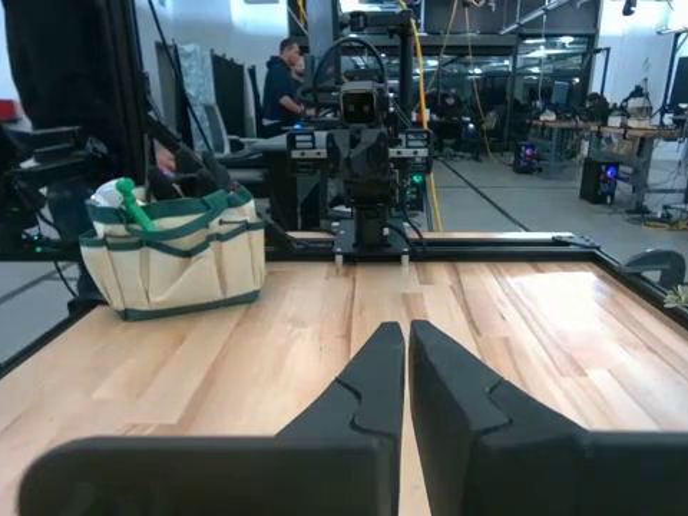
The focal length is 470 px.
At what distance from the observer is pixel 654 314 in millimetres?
551

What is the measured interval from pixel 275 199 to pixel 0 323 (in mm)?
2035

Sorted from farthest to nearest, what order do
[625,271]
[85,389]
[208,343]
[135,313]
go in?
[625,271] > [135,313] > [208,343] > [85,389]

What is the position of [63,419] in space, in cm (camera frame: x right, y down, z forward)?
(-23.1, 13.4, 38.8)

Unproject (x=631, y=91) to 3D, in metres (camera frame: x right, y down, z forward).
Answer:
(3.326, -1.930, 5.214)

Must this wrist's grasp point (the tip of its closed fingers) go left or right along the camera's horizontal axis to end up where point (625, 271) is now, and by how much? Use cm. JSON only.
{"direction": "right", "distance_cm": 38.6}

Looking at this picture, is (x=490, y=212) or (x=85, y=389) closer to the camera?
(x=85, y=389)

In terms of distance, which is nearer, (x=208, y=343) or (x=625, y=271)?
(x=208, y=343)

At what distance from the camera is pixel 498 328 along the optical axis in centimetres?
52.7

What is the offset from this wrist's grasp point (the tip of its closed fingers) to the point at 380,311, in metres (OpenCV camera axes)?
(0.031, 0.048, 0.467)

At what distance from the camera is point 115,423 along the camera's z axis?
1.255ft

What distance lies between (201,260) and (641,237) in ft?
13.341

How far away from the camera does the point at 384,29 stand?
1.459m

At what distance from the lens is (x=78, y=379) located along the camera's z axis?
1.465 ft

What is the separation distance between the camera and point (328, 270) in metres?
0.721

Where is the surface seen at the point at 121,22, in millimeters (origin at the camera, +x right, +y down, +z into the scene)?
(-314, -333, 664)

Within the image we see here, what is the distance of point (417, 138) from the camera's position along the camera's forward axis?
1.921 feet

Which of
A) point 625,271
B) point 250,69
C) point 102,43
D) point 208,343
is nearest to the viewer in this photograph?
point 208,343

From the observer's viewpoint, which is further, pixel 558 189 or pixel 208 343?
pixel 558 189

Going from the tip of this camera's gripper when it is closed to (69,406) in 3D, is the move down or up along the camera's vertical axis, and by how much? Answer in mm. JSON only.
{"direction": "down", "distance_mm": 109}

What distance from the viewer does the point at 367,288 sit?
0.648 m

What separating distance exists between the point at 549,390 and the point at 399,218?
1.497 ft

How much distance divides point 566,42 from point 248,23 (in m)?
3.775

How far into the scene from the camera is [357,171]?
0.541 metres

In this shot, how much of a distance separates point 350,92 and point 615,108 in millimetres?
5659

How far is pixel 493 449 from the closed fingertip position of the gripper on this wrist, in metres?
0.053

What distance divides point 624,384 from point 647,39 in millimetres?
6157
